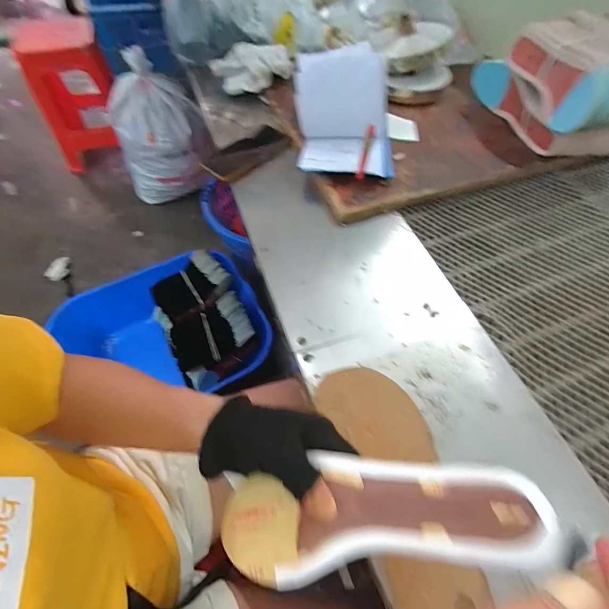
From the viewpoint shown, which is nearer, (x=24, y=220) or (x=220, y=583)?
(x=220, y=583)

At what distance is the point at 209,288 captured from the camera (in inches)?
40.44

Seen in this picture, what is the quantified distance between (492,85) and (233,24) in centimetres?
52.5

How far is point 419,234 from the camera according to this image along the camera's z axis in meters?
0.518

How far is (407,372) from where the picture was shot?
37.1 centimetres

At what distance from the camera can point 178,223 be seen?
1.594 meters

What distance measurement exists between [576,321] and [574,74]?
14.89 inches

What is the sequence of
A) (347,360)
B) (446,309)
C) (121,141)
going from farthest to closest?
(121,141) → (446,309) → (347,360)

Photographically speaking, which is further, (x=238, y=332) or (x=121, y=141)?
(x=121, y=141)

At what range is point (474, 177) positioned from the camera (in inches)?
21.24

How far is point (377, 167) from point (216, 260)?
71.4 cm

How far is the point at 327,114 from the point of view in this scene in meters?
0.562

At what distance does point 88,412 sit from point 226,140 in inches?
25.35

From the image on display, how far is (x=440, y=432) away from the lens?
0.326 m

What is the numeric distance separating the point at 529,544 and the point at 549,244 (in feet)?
1.622

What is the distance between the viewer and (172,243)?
1.427 metres

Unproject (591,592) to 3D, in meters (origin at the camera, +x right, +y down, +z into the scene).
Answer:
(0.149, 0.149, 0.157)

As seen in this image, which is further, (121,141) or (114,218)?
(114,218)

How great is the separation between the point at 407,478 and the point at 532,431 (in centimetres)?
21.1

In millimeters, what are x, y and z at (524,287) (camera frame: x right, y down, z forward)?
(327, -25, 472)

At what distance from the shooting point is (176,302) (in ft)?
3.456

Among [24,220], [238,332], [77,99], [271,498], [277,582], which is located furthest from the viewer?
[77,99]

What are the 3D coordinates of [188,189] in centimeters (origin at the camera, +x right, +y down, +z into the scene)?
(-53.3, -52.3, 151.0)
